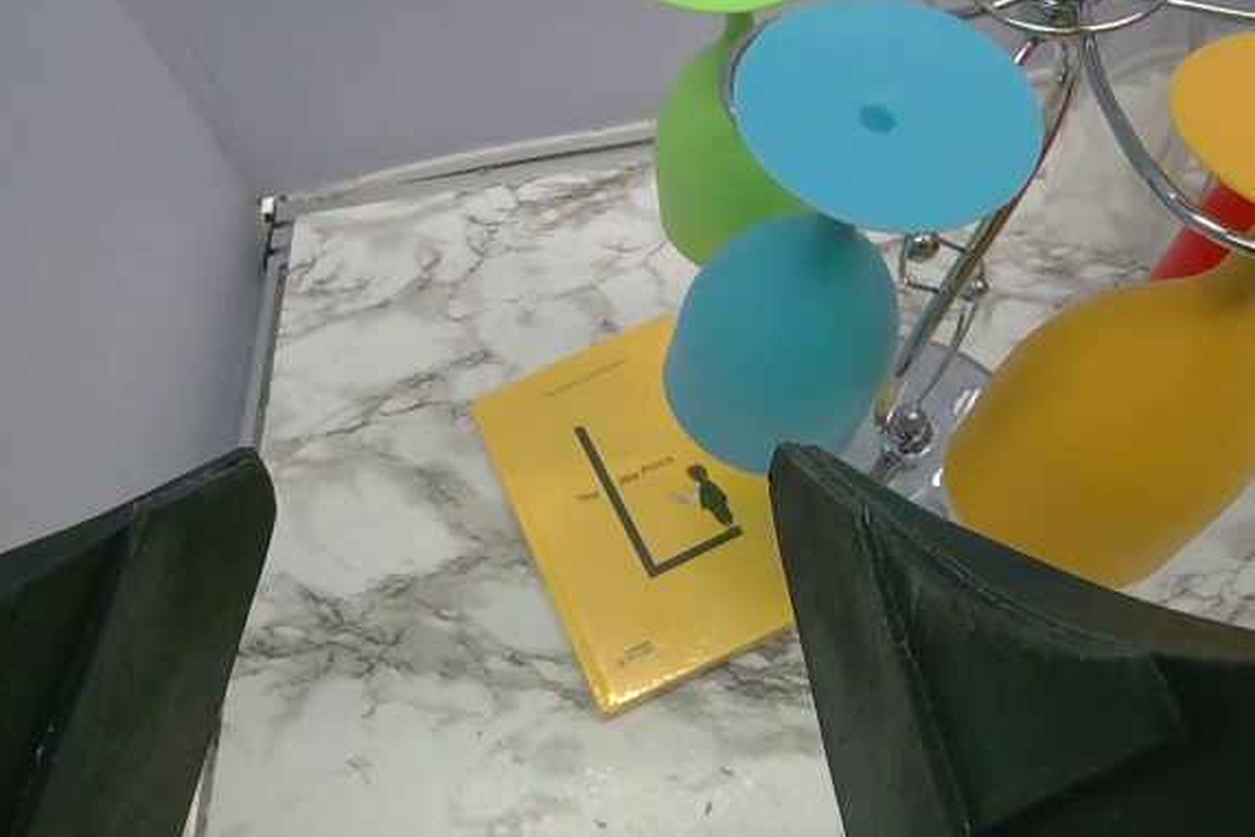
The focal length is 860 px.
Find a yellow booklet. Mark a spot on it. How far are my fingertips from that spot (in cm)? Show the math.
Where the fingertips would meet: pixel (520, 464), depth ≈ 14.9 cm
Yellow booklet: pixel (653, 544), depth ≈ 49.9 cm
Forward = object depth − fingertip depth = 49.9 − 14.9 = 35.0 cm
Right of the fingertips ≈ 6.0 cm
Down from the fingertips ≈ 9.0 cm
Straight-line distance = √(forward² + right² + down²) = √(35.0² + 6.0² + 9.0²) = 36.6 cm
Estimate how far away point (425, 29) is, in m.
0.627
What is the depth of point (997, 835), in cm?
7.6
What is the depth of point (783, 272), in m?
0.270
